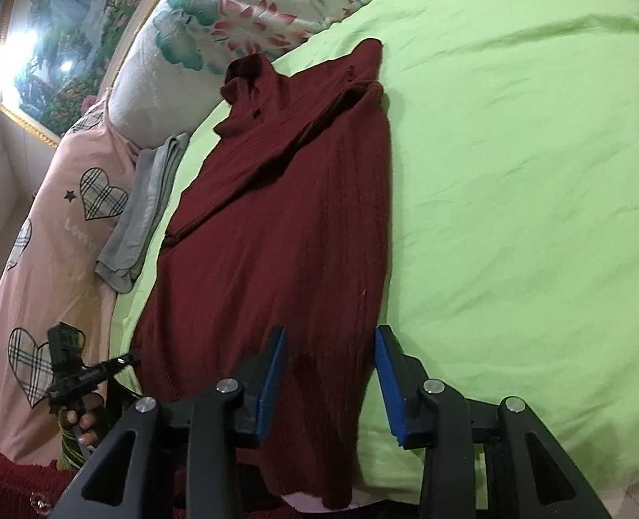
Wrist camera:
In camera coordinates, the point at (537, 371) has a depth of 7.2 cm.
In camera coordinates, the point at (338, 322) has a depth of 14.0 cm.
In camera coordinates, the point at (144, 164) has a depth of 78.3 cm.
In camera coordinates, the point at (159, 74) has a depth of 54.5 cm.
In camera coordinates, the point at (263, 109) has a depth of 43.1 cm.
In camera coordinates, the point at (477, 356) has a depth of 9.3 cm.
